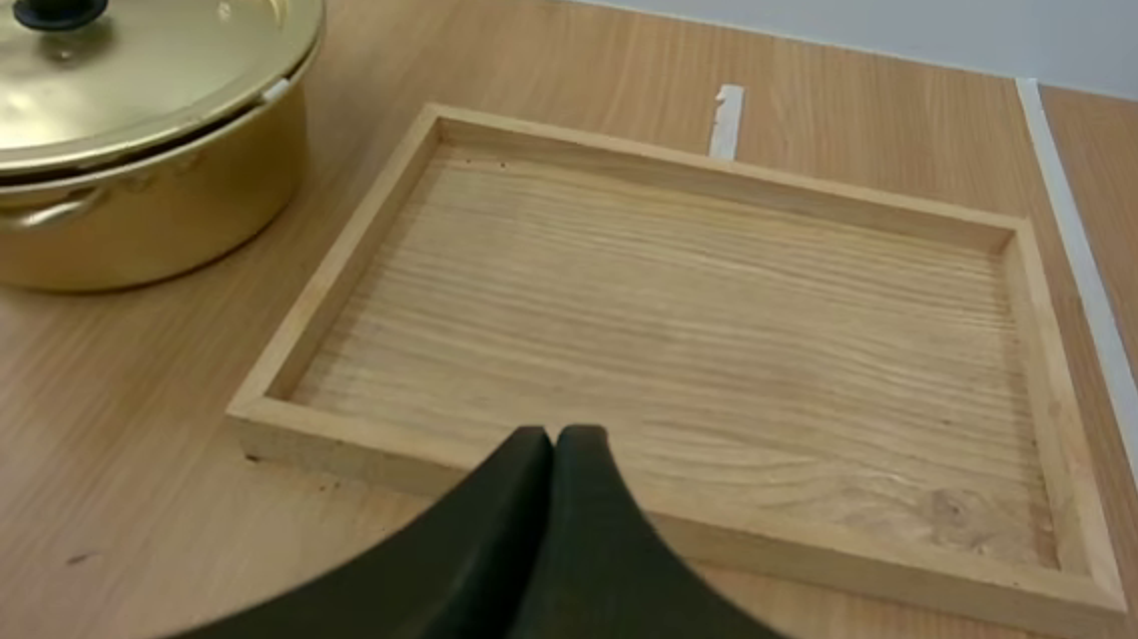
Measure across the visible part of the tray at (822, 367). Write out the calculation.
Real size: about 26.0 cm
Edges: (315, 273), (1083, 438)
Size in the image = sqrt((1083 - 315)^2 + (438 - 273)^2) = 786 px
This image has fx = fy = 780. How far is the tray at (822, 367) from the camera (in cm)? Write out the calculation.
Distance from the camera = focal length * real size / size in the image = 780 * 26.0 / 786 = 25.8 cm
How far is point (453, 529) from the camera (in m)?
0.079
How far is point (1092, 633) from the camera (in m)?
0.221
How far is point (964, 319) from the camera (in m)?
0.300
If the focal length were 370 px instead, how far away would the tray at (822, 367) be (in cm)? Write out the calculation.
Distance from the camera = focal length * real size / size in the image = 370 * 26.0 / 786 = 12.2 cm
